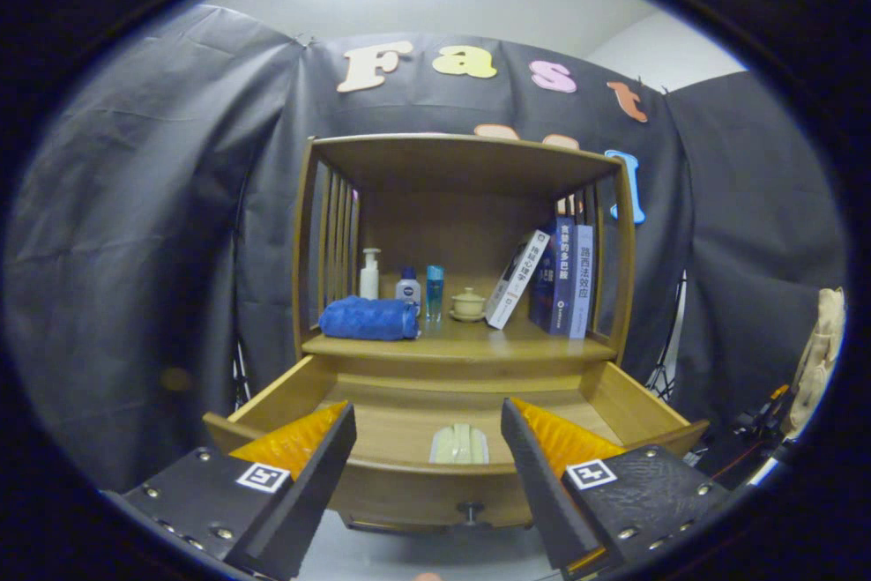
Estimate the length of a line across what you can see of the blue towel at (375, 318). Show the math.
Actual size: about 16.6 cm
Edges: (321, 315), (417, 321)
Apparent size = sqrt((417 - 321)^2 + (321 - 315)^2) = 96 px
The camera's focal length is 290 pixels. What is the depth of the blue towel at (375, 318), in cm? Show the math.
Depth = focal length * actual size / apparent size = 290 * 16.6 / 96 = 50.1 cm
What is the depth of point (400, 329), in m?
0.476
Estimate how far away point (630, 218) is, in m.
0.396
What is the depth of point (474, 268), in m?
0.760
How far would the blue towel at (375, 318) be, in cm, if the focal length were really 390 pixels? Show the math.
Depth = focal length * actual size / apparent size = 390 * 16.6 / 96 = 67.4 cm
